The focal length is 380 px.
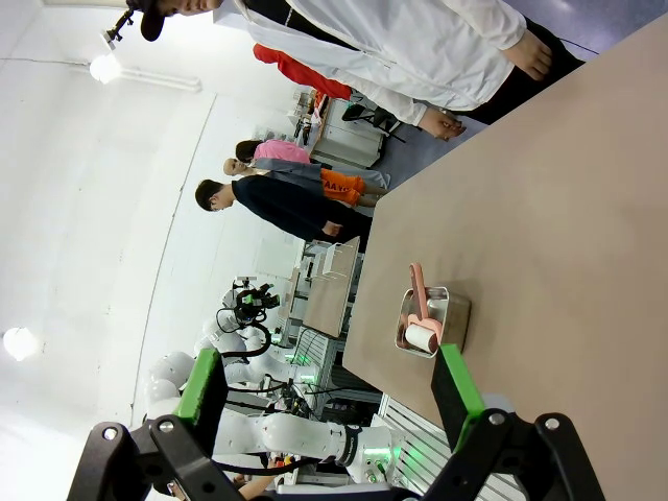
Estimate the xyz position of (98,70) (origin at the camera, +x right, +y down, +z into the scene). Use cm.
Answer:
(-234.8, -183.8, 291.8)

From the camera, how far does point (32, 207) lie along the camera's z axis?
166.40 inches

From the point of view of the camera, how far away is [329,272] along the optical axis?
91.00 inches

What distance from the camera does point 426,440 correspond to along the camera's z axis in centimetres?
86.1

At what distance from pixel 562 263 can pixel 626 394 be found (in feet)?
0.668

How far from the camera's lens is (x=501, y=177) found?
0.632 metres

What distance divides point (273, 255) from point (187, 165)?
1.842m

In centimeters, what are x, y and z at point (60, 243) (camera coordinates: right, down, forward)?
(-390.3, -17.5, 437.7)

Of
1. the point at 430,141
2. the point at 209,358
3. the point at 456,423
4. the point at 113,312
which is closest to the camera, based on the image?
the point at 456,423

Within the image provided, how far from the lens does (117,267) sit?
4.674 metres

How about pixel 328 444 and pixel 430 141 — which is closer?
pixel 328 444

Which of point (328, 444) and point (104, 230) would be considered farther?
point (104, 230)

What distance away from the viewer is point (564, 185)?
1.546ft

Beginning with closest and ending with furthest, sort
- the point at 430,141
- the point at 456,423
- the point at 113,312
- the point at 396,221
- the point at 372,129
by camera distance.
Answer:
the point at 456,423, the point at 396,221, the point at 430,141, the point at 372,129, the point at 113,312

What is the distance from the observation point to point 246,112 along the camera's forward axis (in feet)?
17.993

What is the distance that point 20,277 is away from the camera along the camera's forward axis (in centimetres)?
411.3

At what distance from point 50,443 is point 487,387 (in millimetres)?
6224

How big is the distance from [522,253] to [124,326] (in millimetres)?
5305

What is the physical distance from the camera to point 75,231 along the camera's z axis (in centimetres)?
447.8

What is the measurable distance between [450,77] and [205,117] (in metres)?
5.251

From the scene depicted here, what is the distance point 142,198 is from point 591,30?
5.344 metres

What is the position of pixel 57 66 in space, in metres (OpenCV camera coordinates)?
(-4.490, -3.067, 4.379)

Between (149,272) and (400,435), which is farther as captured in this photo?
(149,272)
